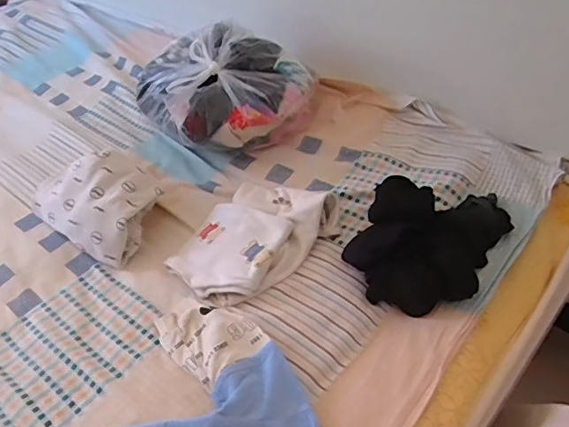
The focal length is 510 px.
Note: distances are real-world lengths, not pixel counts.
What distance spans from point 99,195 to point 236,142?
226 mm

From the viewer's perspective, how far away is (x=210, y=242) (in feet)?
2.29

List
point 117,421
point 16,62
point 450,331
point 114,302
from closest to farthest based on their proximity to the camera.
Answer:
point 117,421 → point 450,331 → point 114,302 → point 16,62

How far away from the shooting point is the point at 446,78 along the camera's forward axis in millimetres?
955

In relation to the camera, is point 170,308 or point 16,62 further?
point 16,62

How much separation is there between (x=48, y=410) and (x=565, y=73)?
0.81 metres

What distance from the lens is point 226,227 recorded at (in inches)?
27.94

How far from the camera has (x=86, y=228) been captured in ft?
2.33

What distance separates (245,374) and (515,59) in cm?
62.4

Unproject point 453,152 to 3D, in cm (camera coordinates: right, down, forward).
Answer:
(26.4, -9.5, 80.3)

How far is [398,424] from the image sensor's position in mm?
518

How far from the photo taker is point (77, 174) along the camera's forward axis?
750 millimetres

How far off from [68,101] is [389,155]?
0.68 meters

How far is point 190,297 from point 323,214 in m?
0.21

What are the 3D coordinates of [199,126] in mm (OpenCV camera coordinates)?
(-131, -134, 782)

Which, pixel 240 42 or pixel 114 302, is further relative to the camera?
pixel 240 42

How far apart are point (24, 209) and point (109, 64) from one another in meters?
0.47

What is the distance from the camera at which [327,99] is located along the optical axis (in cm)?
93.8

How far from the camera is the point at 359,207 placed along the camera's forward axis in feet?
2.45

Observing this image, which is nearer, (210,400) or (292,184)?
(210,400)

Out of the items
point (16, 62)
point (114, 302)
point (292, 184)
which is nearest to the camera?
point (114, 302)

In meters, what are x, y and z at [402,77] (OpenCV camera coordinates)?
(0.242, -0.281, 1.056)

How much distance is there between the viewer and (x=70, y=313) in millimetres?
651
